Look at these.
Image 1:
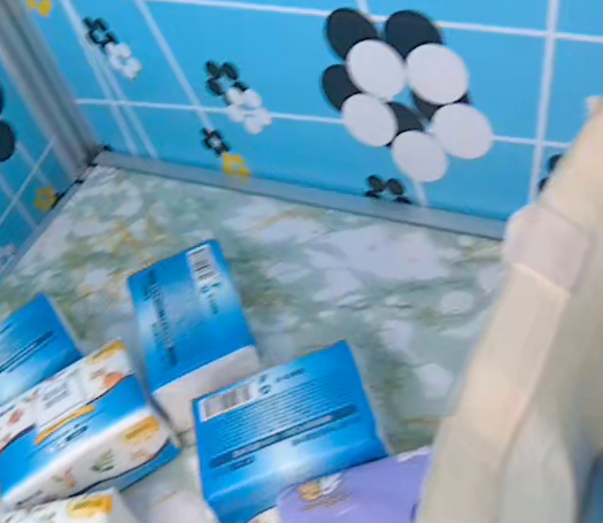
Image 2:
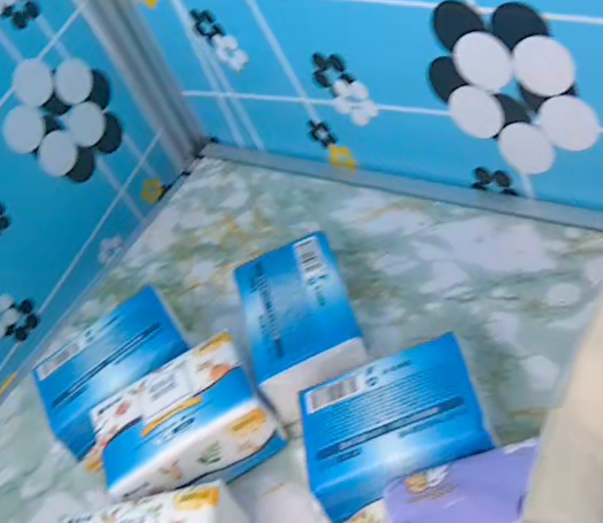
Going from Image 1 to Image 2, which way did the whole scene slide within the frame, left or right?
right
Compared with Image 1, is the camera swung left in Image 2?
yes
